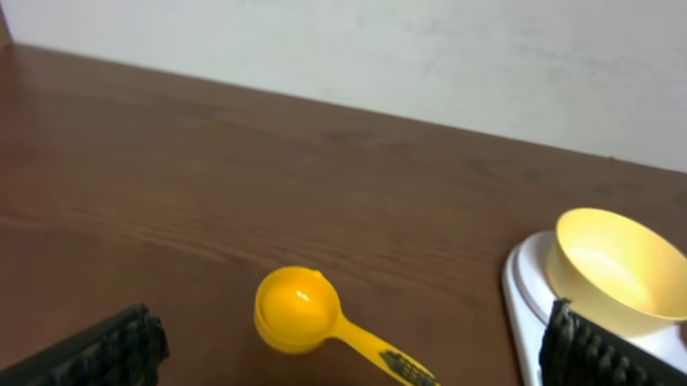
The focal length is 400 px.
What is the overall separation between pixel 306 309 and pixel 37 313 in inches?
7.73

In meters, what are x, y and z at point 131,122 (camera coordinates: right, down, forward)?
(-0.267, -0.089, 0.511)

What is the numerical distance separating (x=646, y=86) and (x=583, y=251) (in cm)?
36.4

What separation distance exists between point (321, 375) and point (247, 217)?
0.578 feet

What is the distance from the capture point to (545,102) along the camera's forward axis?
23.61 inches

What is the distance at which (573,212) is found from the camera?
35.3 cm

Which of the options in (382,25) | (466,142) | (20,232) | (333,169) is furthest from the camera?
(466,142)

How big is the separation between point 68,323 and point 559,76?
2.099 ft

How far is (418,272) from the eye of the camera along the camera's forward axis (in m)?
0.385

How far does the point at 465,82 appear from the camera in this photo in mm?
593

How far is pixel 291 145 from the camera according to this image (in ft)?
1.711

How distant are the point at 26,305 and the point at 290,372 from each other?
7.95 inches

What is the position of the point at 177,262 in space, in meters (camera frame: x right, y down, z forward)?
(-0.144, 0.060, 0.354)

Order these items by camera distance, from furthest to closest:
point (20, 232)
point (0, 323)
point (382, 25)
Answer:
point (382, 25) → point (20, 232) → point (0, 323)

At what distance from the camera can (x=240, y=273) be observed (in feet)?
1.162

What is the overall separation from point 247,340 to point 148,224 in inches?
6.23

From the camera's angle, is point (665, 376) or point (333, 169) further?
point (333, 169)

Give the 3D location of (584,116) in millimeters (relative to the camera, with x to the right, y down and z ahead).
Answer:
(371, -119, 605)

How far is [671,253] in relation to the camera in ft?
1.100

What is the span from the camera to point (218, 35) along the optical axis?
1.925 feet

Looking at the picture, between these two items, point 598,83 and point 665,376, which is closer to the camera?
point 665,376

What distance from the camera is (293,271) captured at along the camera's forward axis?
32.5cm

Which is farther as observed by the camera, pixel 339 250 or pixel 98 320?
pixel 339 250
